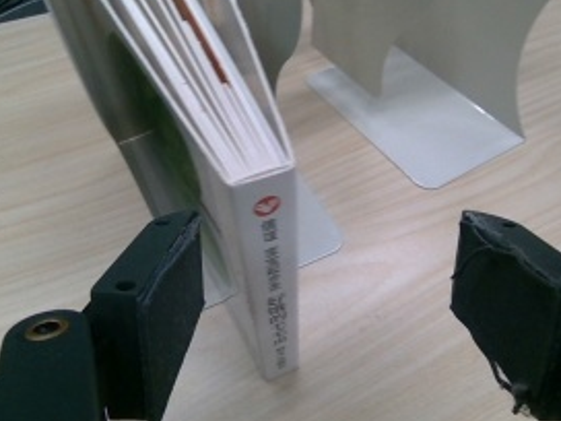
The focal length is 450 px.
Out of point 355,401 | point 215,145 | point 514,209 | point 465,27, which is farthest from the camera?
point 465,27

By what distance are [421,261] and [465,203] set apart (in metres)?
0.051

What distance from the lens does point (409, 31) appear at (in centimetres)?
33.8

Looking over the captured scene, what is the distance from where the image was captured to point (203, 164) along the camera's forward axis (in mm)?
112

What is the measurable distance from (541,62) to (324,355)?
29.2 centimetres

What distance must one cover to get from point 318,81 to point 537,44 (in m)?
0.186

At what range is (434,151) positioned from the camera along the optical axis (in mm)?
282

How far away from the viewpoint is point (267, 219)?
10.8cm

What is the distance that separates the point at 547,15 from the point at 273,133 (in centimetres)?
39.7

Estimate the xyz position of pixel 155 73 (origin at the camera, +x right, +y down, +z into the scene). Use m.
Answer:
(-0.034, -0.037, 0.123)

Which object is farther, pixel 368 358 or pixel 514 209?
pixel 514 209

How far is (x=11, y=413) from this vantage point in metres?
0.053

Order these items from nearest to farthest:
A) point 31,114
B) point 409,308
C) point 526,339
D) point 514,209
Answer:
point 526,339 < point 409,308 < point 514,209 < point 31,114

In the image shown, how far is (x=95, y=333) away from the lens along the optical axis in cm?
7.1

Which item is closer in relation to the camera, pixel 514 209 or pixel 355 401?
pixel 355 401

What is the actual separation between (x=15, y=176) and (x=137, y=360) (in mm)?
255

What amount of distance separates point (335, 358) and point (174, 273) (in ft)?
0.449

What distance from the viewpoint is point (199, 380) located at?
19.6 centimetres

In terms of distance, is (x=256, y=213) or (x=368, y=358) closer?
(x=256, y=213)

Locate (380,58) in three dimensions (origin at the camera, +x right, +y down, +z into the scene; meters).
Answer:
(0.060, -0.091, 0.268)

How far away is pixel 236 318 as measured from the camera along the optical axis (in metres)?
0.213

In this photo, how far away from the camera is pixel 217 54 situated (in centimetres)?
12.5

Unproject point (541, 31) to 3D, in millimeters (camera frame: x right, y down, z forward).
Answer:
(219, -150, 371)
